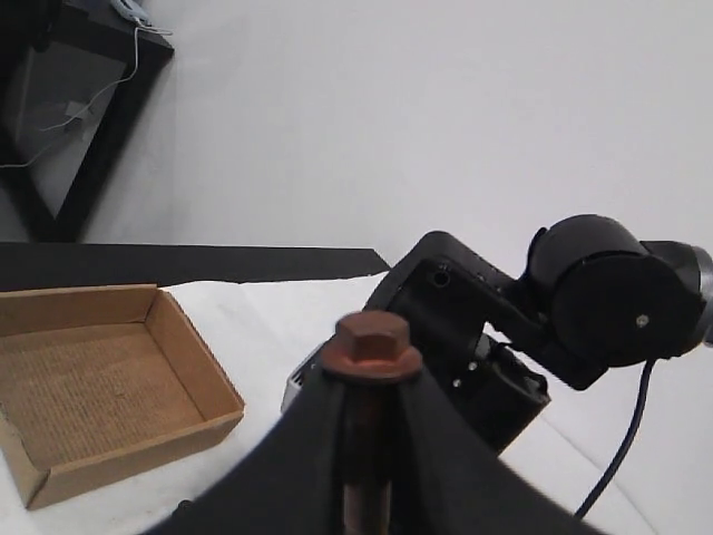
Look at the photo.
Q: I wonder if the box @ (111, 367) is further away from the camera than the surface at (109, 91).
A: No.
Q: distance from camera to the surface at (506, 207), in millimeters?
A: The depth of the surface at (506, 207) is 836 millimeters.
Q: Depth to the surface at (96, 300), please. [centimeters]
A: Looking through the camera, the surface at (96, 300) is about 47.1 centimeters away.
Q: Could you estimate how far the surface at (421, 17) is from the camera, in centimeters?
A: The depth of the surface at (421, 17) is 90.3 centimeters.
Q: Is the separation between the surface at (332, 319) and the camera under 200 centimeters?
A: Yes.
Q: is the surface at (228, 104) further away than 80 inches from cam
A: No.
